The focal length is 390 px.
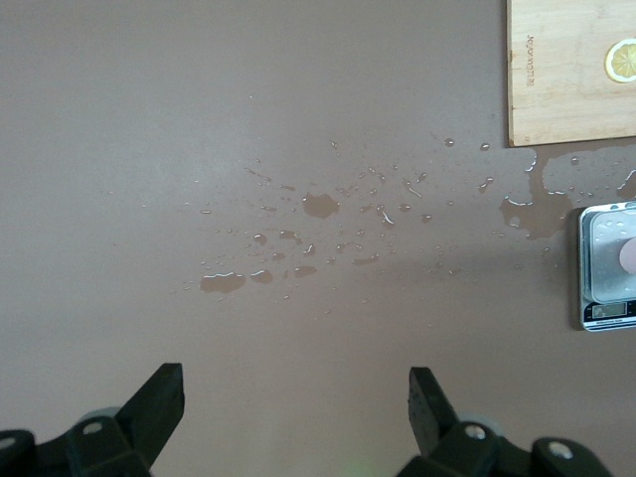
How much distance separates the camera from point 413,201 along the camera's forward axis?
1.972ft

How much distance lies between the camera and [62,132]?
0.578 meters

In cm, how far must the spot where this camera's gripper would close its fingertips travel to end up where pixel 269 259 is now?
45.8

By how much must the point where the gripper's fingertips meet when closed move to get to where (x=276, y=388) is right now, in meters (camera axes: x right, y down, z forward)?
(-0.065, 0.184, 0.488)

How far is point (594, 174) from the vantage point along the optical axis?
23.44 inches

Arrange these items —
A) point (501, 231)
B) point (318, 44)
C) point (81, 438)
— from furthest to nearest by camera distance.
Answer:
point (501, 231) > point (318, 44) > point (81, 438)

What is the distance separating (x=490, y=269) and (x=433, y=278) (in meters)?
0.093

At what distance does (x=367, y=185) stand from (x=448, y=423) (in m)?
0.504

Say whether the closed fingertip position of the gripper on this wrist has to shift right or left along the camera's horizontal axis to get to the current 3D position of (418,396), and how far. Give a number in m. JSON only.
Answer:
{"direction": "right", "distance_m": 0.045}

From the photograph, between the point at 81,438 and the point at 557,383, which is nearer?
the point at 81,438

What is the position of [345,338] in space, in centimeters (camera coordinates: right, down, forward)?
(4.0, 15.8, 63.8)

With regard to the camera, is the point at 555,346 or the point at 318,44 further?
the point at 555,346

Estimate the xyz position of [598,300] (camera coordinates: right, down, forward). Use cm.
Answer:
(42.9, 9.0, 59.0)

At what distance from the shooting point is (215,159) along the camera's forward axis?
0.588 meters

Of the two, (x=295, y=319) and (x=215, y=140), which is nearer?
(x=215, y=140)

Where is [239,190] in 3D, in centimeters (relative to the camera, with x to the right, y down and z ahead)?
(-12.5, -8.1, 59.6)

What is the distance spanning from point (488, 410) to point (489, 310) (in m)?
0.182

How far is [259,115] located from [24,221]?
40.7 cm

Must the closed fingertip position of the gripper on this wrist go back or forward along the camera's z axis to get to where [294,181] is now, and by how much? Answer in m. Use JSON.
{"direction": "forward", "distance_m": 0.430}

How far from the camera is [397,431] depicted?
666 mm

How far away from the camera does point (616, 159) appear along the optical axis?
59.2 cm

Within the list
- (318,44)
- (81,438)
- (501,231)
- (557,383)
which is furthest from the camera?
(557,383)

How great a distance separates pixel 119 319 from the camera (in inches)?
24.78

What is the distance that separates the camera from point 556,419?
66.4 cm

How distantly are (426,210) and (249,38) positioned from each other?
36.8 centimetres

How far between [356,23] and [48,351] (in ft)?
2.350

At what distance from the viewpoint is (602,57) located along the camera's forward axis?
0.554 meters
